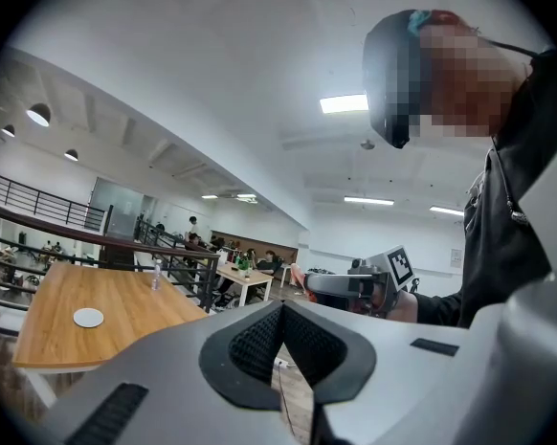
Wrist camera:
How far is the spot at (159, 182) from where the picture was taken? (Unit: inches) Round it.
Approx. 182 inches.
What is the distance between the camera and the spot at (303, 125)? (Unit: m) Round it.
Approx. 2.12 metres.
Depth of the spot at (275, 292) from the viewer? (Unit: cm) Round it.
Approx. 355 centimetres.
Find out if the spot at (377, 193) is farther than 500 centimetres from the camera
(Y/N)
N.
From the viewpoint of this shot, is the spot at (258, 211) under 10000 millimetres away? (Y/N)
Y.
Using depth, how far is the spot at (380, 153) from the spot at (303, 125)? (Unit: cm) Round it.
Approx. 143 centimetres.
